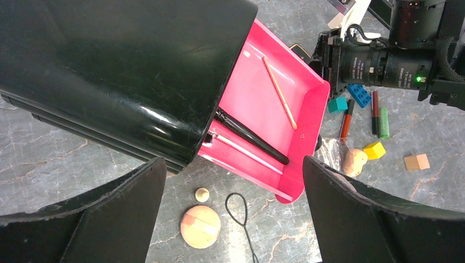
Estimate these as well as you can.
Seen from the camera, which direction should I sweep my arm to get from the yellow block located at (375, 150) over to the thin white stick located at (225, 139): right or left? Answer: Left
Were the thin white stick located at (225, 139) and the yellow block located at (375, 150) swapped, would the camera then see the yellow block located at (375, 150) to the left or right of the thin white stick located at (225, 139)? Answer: Left
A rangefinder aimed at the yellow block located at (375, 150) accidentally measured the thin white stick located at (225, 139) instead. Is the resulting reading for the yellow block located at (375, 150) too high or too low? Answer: Too low
